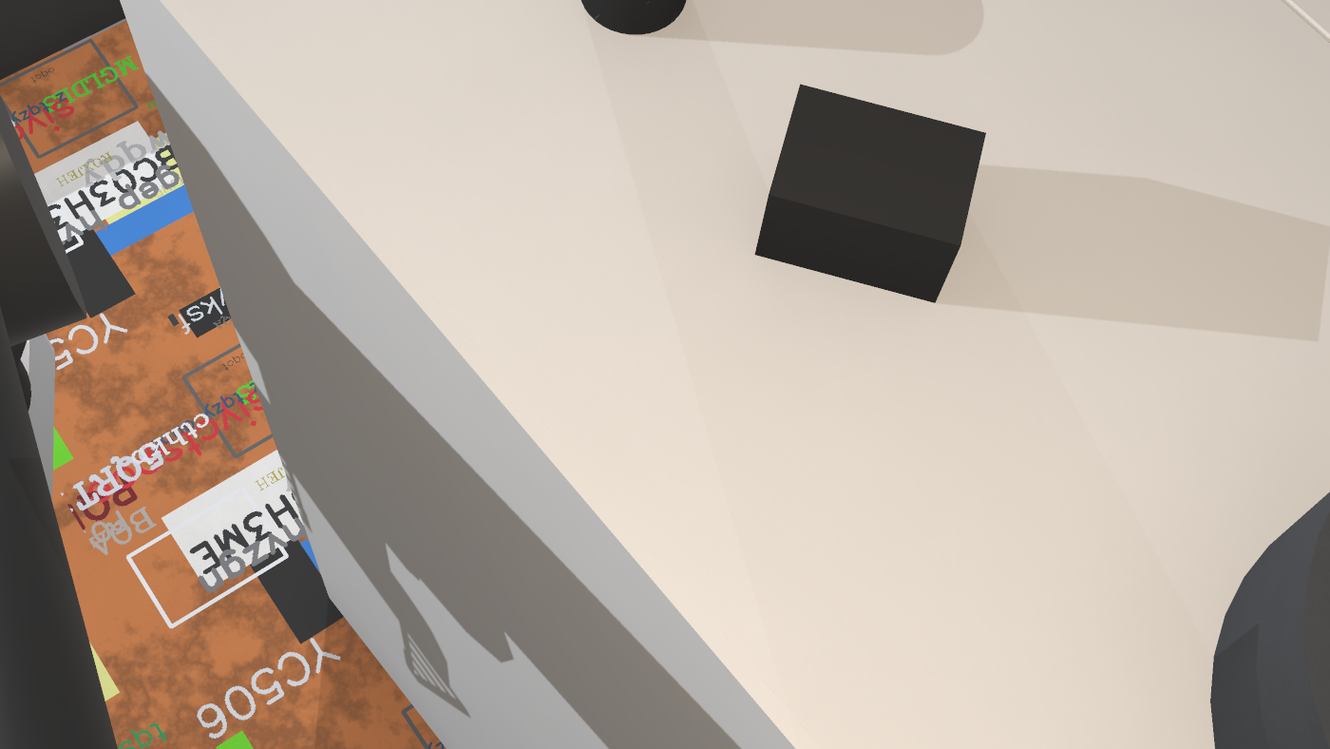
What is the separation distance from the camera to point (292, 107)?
0.401 m

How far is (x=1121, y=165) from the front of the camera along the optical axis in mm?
410

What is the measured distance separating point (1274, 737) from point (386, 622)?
50.0 centimetres

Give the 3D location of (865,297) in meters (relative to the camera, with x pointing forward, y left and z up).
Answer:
(0.390, -0.045, 0.017)

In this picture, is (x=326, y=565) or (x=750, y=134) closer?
(x=750, y=134)

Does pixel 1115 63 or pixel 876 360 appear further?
pixel 1115 63

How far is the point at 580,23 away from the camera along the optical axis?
0.417m

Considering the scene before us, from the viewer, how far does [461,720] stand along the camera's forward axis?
29.71 inches

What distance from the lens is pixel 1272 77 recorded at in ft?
1.389

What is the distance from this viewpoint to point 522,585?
47.3cm

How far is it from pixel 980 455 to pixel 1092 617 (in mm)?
41

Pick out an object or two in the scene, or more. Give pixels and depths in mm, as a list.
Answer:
- block [870, 194]: 371 mm

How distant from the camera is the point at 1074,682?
356 millimetres

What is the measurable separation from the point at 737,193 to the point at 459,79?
0.071 meters

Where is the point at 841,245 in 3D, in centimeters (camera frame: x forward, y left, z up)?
(38.0, -3.8, 2.8)

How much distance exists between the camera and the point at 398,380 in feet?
1.463

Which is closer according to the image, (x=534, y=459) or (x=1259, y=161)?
(x=534, y=459)

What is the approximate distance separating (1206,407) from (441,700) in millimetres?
464
